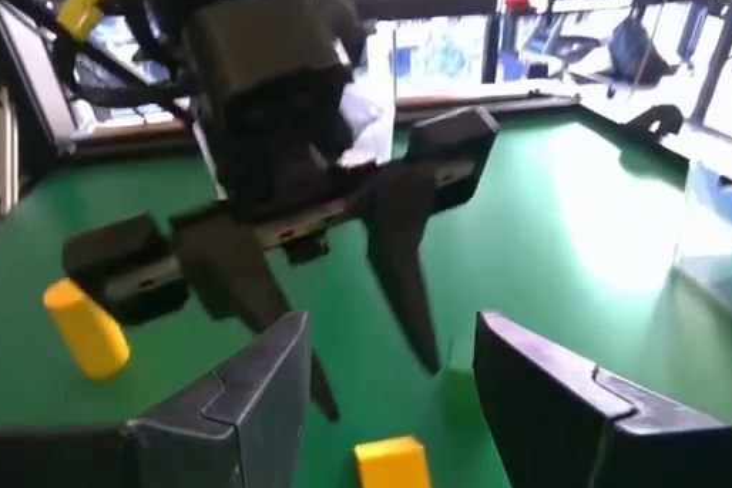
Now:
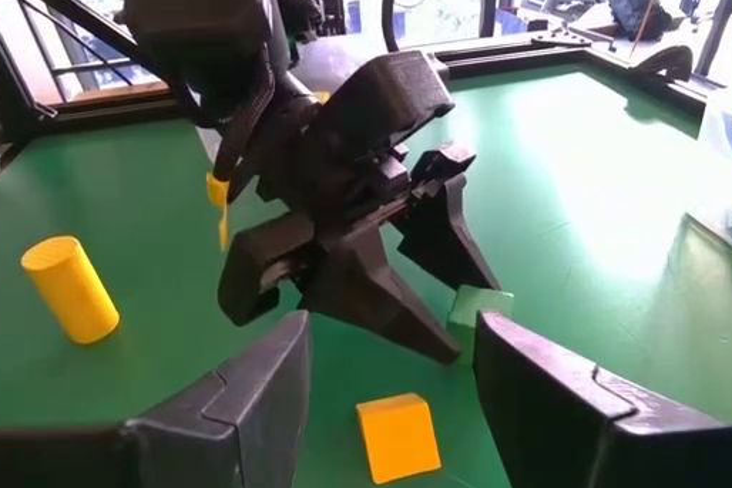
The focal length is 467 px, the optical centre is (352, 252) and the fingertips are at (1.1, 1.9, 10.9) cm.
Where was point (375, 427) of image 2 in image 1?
[372, 469]
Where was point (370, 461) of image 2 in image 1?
out of view
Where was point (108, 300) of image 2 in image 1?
[121, 338]
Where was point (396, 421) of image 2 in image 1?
[393, 463]
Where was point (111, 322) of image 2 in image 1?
[122, 359]
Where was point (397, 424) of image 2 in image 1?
[394, 466]
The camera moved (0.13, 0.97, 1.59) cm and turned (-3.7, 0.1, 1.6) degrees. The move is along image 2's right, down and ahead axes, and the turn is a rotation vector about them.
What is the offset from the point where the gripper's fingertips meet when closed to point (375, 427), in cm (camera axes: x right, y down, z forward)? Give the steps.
In image 1: (372, 469)
Lens distortion: small
Without the rotation = (372, 469) rotated by (3.7, -0.1, -1.6) degrees = (376, 433)
Disparity in y = 433 - 427 = 6 px, too small to triangulate
Depth by eye ≈ 20.2 cm
Right of the camera = (x - centre x) * depth / focal length = (375 - 352) * 20.2 / 467 = 1.0 cm
Down from the camera = (y - centre y) * depth / focal length = (427 - 252) * 20.2 / 467 = 7.6 cm
Offset = (right, down, depth) - fingertips = (1.0, 7.6, 20.2) - (1.1, 1.9, 10.9) = (-0.1, 5.7, 9.3) cm
Is that point where the fingertips would close? no
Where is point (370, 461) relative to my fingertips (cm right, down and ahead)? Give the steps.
In image 1: out of view, so can't triangulate
Depth by eye ≈ 20.1 cm
Right of the camera = (x - centre x) * depth / focal length = (370 - 352) * 20.1 / 467 = 0.8 cm
Down from the camera = (y - centre y) * depth / focal length = (461 - 252) * 20.1 / 467 = 9.0 cm
Offset = (right, down, depth) - fingertips = (0.8, 9.0, 20.1) - (1.1, 1.9, 10.9) = (-0.3, 7.1, 9.2) cm
Is that point where the fingertips would close? no
